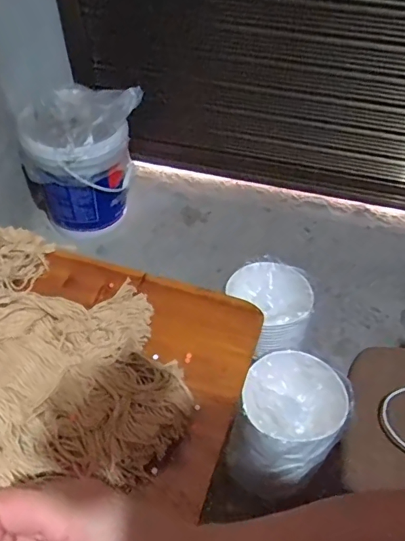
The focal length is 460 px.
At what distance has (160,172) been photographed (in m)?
1.814

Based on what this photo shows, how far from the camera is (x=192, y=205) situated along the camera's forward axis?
1798mm

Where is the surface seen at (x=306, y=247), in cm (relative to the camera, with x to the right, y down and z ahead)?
(37.7, -8.1, 165.7)

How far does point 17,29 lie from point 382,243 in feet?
4.457

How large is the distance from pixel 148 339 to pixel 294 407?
1.188ft

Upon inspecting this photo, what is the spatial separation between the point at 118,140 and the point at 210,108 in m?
0.468

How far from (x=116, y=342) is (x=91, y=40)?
1589 mm

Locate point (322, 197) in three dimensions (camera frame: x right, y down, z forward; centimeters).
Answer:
(44.1, -26.6, 168.1)

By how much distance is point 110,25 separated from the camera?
5.369 ft

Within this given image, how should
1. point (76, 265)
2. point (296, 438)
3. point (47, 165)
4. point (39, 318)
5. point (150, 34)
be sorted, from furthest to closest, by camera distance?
point (150, 34), point (47, 165), point (296, 438), point (76, 265), point (39, 318)

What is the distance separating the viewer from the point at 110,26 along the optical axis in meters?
1.639

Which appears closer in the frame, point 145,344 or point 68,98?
point 145,344

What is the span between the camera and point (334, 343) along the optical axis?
135.7cm

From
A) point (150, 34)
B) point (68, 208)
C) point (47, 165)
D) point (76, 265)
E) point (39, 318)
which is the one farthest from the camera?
point (150, 34)

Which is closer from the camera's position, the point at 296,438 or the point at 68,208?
the point at 296,438

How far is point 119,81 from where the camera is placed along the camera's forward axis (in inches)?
71.04

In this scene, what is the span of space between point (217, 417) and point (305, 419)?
0.356 metres

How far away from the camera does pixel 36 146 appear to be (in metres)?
1.270

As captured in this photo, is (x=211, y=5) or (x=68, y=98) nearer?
(x=68, y=98)

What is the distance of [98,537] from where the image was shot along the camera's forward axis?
22.4cm

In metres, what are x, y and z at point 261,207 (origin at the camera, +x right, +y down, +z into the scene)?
(0.225, -0.239, 1.743)

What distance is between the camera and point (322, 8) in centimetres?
132.1

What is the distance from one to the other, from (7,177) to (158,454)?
128.8 cm
